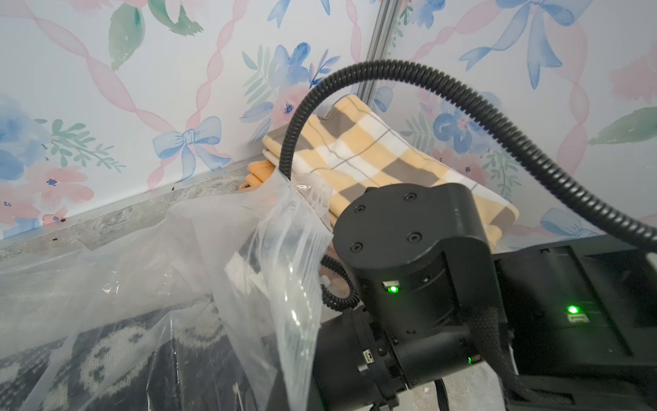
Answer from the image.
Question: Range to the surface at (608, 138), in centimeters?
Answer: The z-distance from the camera to the surface at (608, 138) is 53 cm.

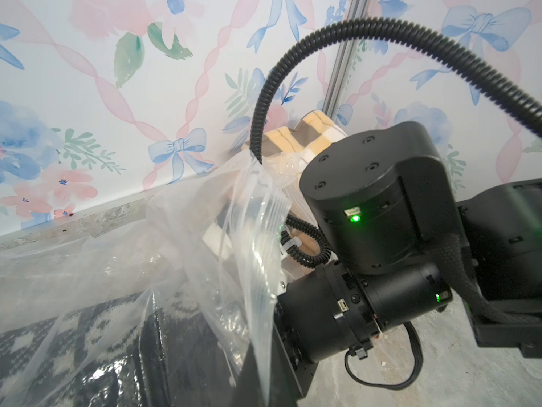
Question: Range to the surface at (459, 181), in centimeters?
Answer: The z-distance from the camera to the surface at (459, 181) is 61 cm.

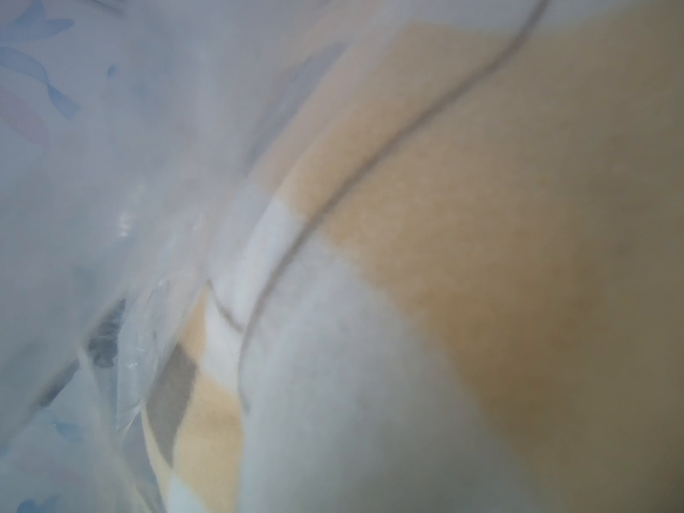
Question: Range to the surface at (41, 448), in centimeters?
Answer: The z-distance from the camera to the surface at (41, 448) is 50 cm.

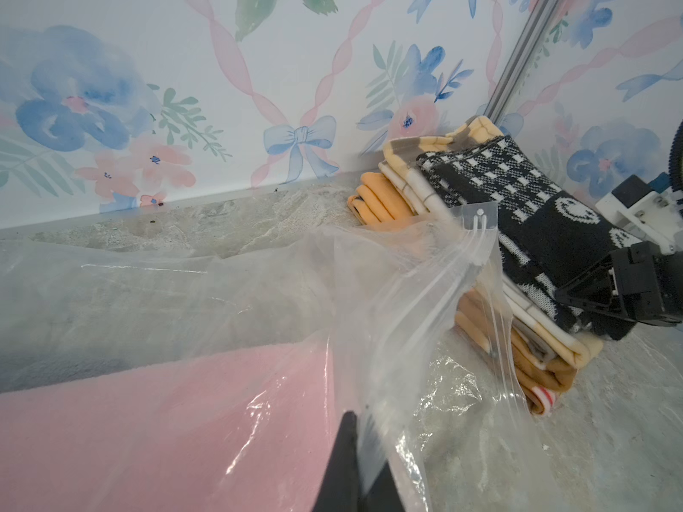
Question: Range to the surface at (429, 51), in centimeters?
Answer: The z-distance from the camera to the surface at (429, 51) is 54 cm.

